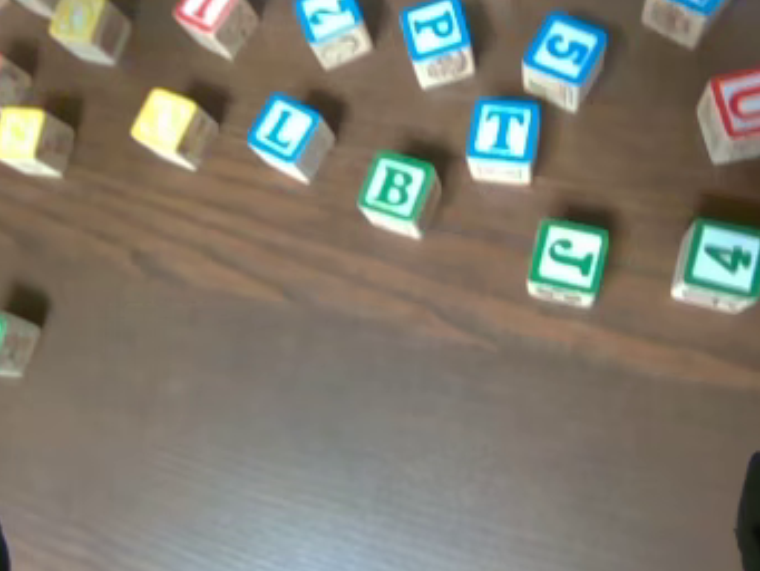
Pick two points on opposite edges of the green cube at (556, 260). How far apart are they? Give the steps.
Physical size ≈ 3.0 cm
Edges: (532, 255), (602, 270)
Size in pixels = √((602 − 532)² + (270 − 255)²) = 72 px
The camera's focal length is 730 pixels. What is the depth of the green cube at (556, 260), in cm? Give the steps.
Distance from the camera = focal length × physical size ÷ size in pixels = 730 × 3.0 ÷ 72 = 30.4 cm
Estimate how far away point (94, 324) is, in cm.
40.5
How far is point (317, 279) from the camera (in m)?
0.38
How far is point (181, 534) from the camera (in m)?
0.37
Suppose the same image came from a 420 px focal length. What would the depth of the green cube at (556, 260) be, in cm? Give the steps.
Distance from the camera = focal length × physical size ÷ size in pixels = 420 × 3.0 ÷ 72 = 17.5 cm
